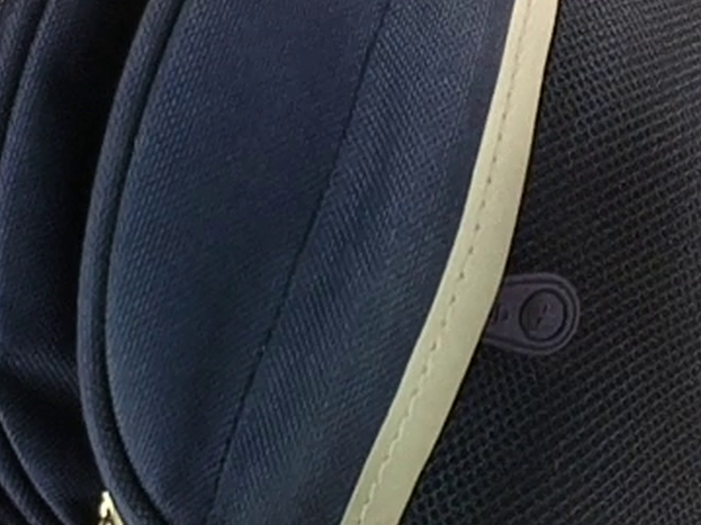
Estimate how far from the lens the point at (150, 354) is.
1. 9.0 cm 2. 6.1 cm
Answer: 1
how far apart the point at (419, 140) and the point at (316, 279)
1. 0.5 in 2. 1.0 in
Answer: 2
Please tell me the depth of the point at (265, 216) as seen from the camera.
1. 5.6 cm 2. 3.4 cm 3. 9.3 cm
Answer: 3
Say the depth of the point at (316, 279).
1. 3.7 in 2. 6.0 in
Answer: 1
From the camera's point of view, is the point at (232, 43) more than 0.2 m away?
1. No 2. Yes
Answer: 1
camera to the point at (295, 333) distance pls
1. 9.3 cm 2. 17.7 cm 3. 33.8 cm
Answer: 1
